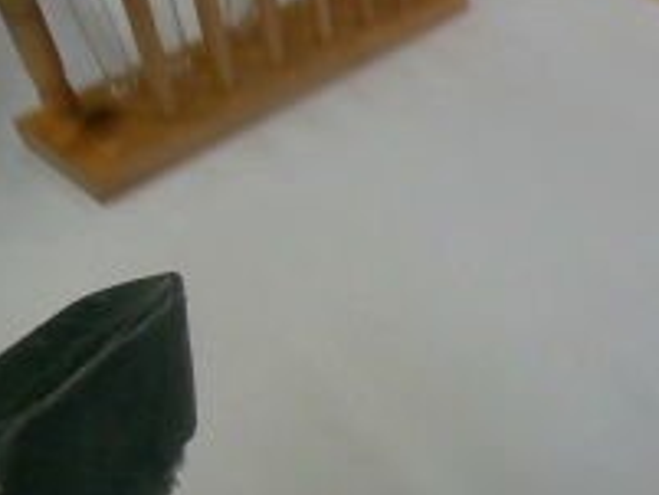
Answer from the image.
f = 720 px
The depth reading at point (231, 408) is 23.0 cm.
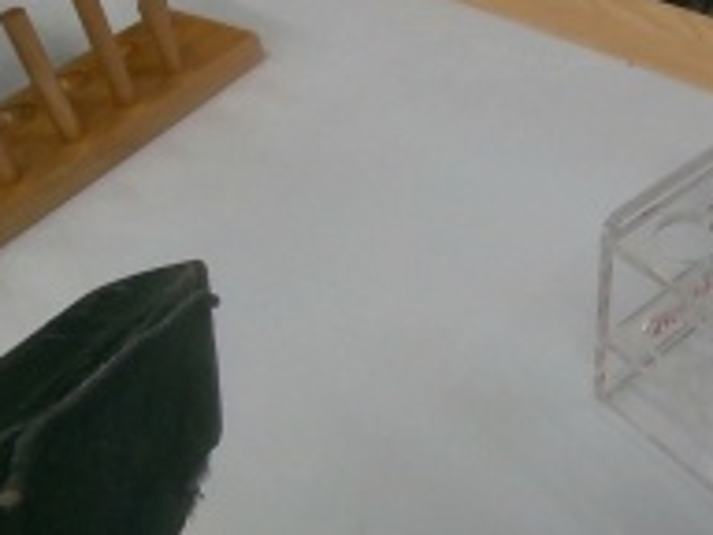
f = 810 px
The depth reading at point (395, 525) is 22.5 cm.
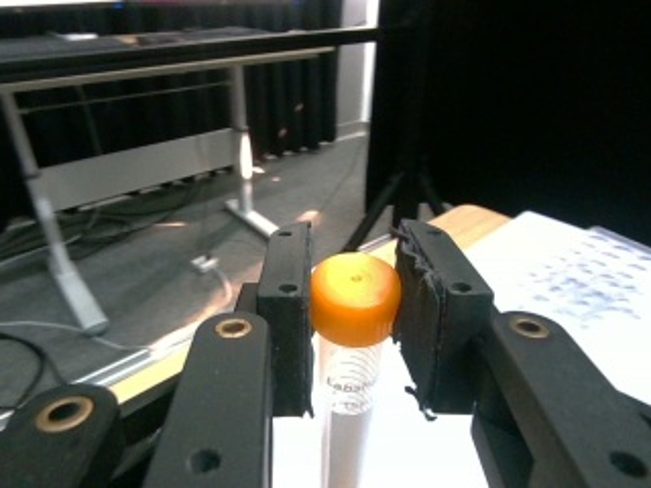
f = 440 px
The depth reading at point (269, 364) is 6.4 cm.
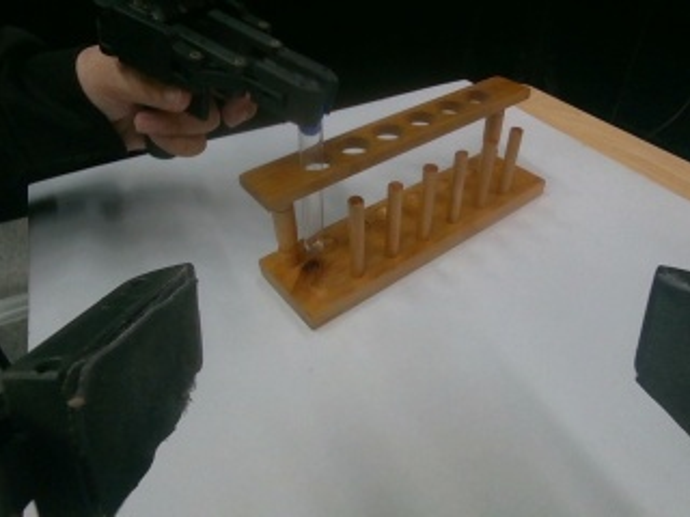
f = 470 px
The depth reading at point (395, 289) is 32.4 cm.
